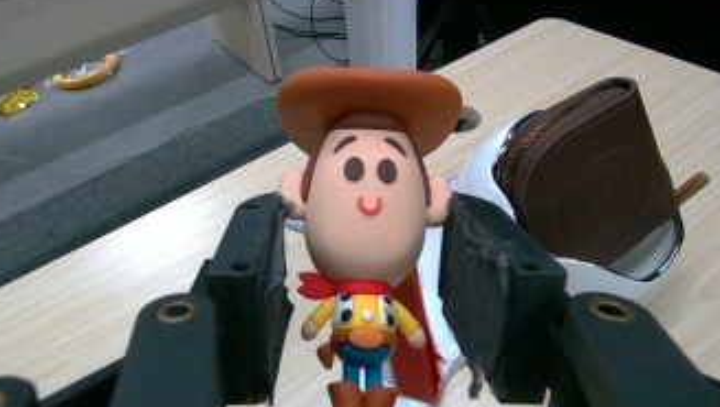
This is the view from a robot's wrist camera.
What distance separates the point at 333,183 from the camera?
approx. 80 mm

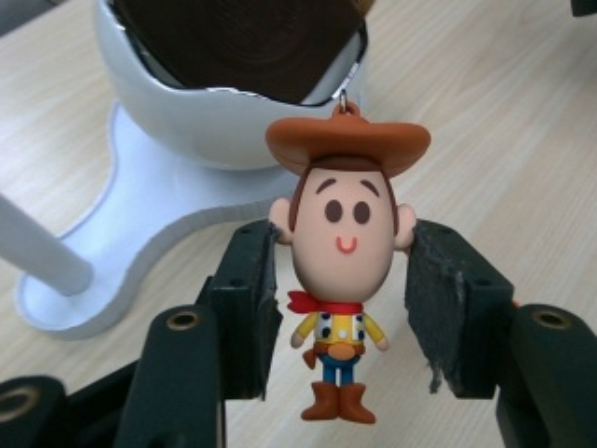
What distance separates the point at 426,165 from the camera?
approx. 245 mm

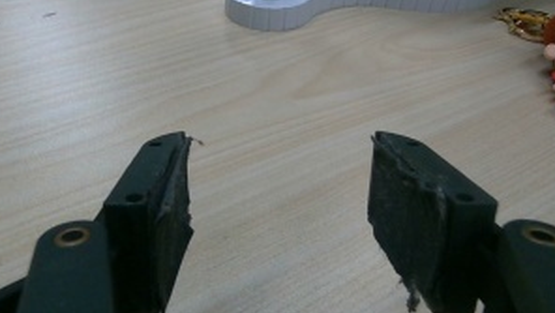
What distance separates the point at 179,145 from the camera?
approx. 95 mm

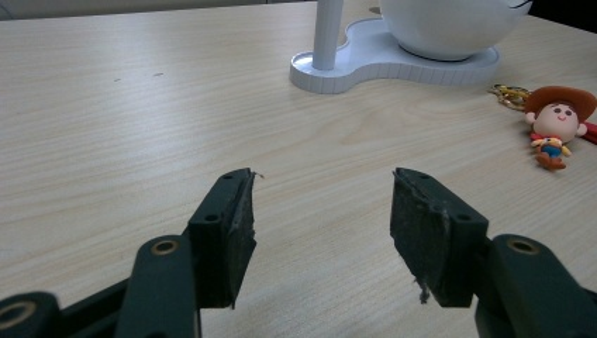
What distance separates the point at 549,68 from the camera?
approx. 345 mm

